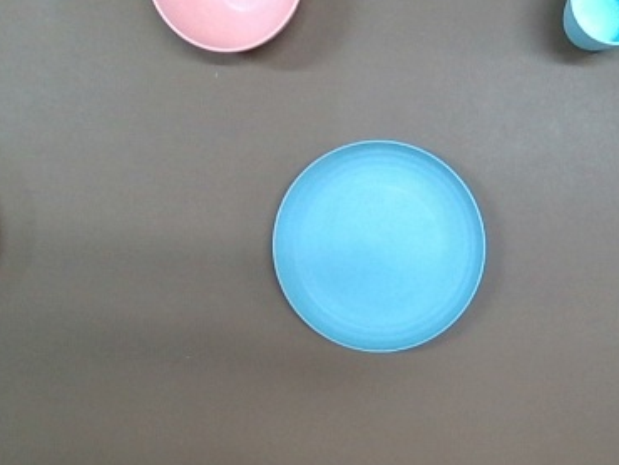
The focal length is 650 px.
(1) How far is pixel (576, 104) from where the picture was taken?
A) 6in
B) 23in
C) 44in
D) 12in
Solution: B) 23in
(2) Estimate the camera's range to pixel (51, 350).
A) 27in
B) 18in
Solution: A) 27in
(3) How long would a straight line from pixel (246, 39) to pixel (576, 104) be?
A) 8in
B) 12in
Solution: B) 12in
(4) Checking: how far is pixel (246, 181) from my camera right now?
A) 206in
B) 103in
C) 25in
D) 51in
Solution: C) 25in
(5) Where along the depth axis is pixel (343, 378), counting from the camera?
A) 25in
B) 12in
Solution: A) 25in
